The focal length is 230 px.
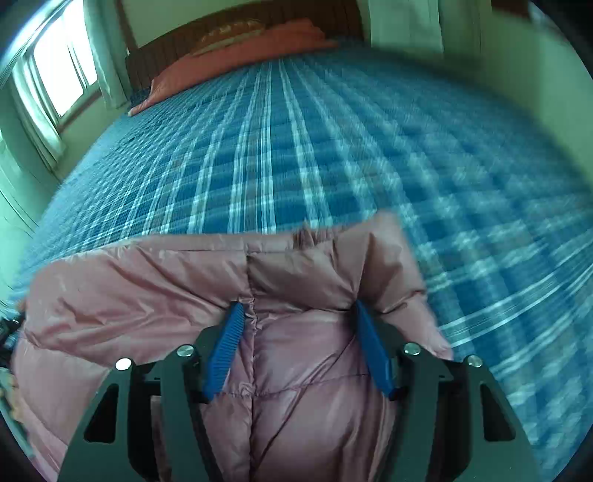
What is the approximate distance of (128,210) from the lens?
218 mm

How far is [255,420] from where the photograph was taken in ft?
0.274

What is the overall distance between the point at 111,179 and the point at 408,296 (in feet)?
1.562

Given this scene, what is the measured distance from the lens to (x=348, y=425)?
78 mm

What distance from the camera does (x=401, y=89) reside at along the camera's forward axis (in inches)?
12.51

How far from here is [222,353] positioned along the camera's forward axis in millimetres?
81

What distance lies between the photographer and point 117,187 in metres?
0.269

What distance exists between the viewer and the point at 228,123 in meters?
0.298

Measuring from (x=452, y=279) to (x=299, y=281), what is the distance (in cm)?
9.6

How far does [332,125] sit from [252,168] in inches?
4.48

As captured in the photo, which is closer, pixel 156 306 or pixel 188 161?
pixel 156 306

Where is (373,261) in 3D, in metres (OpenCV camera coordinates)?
(0.035, 0.006, 0.105)

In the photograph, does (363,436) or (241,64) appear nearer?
(363,436)

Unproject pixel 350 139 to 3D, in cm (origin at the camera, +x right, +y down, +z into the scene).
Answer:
(5.4, -11.7, 21.8)

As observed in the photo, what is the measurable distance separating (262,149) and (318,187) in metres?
0.093

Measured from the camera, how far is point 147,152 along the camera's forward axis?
31.6cm

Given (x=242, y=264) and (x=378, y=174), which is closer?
(x=242, y=264)
